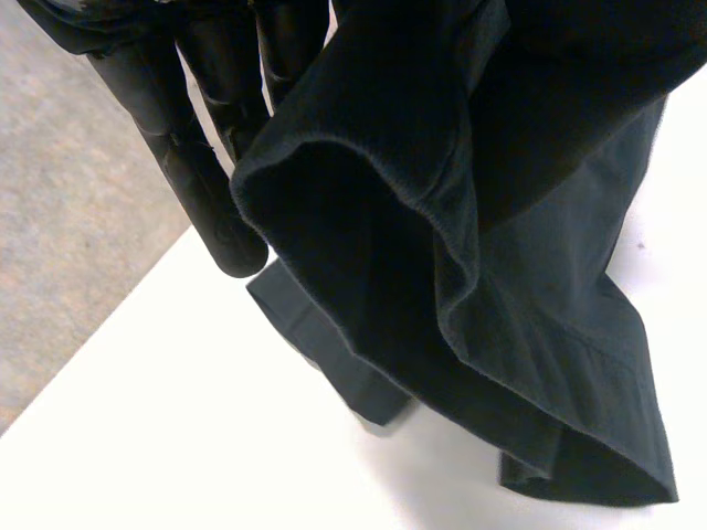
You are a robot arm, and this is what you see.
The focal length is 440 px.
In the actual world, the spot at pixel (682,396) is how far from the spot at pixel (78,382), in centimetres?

~72.5 centimetres

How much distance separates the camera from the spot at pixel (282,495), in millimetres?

~387 millimetres

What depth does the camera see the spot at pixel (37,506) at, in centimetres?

~51.1 centimetres

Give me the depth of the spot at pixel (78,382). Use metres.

~0.630 metres

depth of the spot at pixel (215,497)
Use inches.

~16.3 inches

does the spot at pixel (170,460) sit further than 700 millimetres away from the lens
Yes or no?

no

